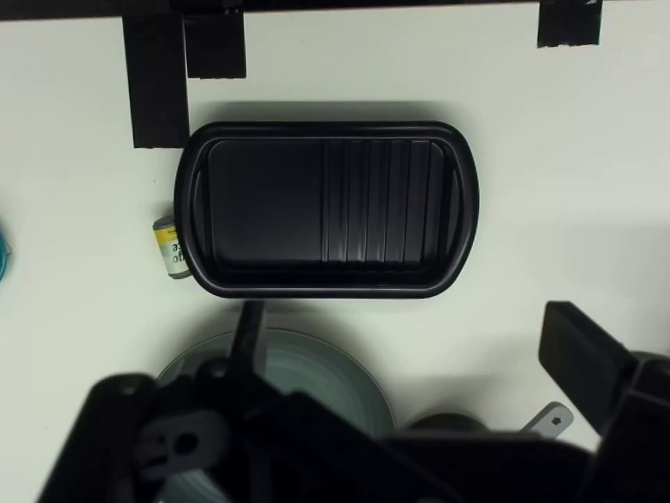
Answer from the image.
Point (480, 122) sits 45 cm from the camera.
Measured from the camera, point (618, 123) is 45 cm away.
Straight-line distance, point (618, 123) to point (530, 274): 15 cm.
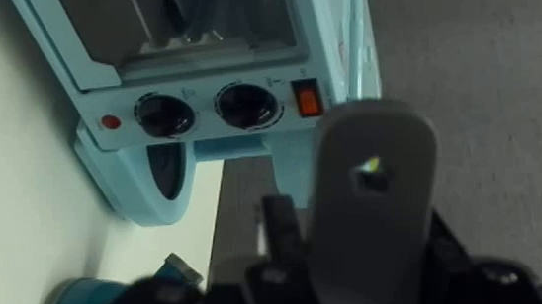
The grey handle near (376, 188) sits 15 cm from the camera.
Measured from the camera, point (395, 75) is 147 cm away.
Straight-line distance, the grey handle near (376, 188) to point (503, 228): 110 cm.
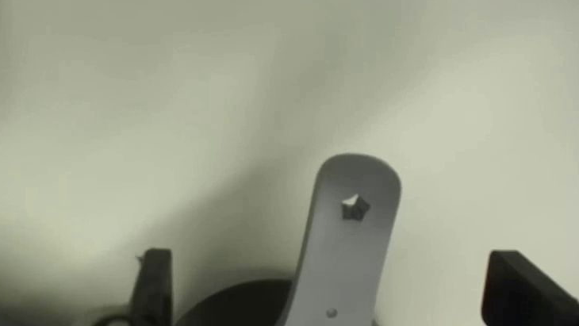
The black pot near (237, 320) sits 24 cm from the camera.
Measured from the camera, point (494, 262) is 16 cm away.
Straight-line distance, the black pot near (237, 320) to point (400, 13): 14 cm.
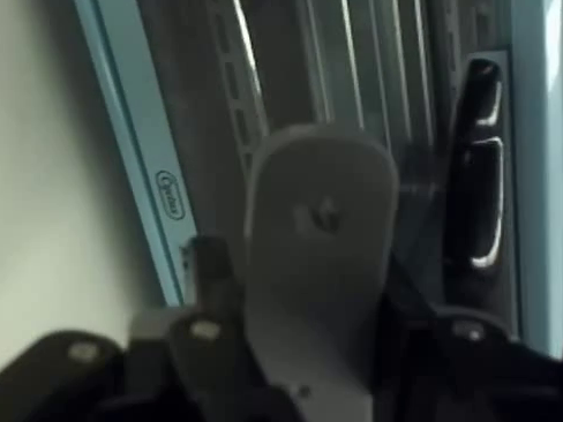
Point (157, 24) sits 32 cm from the camera.
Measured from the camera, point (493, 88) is 26 cm away.
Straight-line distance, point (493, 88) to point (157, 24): 13 cm.
